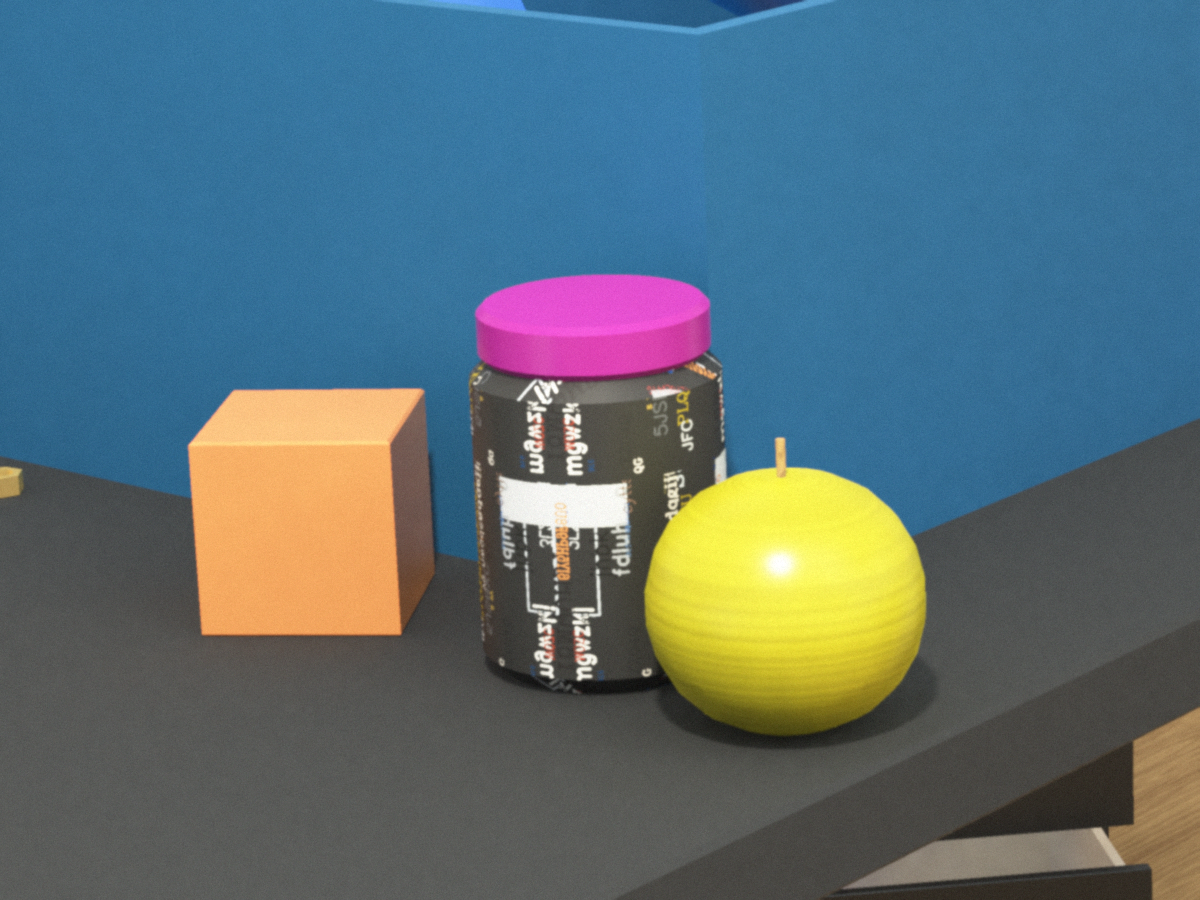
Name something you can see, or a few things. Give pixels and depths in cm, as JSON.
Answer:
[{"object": "cube", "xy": [312, 512], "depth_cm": 119.1}]

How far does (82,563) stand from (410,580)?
12.5 centimetres

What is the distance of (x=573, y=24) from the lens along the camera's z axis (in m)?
1.190

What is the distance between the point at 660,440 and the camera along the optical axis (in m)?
1.121

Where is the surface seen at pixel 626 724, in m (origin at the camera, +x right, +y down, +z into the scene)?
(0.007, 0.074, 1.117)

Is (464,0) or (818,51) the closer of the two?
(818,51)

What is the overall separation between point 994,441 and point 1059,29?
0.130m

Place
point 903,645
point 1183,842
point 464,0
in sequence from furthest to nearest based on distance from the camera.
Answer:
1. point 1183,842
2. point 464,0
3. point 903,645

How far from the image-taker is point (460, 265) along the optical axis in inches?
48.90

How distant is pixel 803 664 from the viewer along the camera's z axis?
1.070 m

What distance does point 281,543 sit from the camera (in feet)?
3.921

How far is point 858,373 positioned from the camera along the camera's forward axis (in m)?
1.239

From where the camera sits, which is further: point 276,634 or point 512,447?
point 276,634

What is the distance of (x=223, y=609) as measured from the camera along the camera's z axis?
120.3 centimetres

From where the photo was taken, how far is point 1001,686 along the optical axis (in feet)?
3.721

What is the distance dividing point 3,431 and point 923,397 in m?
0.329

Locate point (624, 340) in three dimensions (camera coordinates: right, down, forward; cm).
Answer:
(0.7, -2.9, 111.3)

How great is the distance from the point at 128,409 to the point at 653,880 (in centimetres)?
40.0
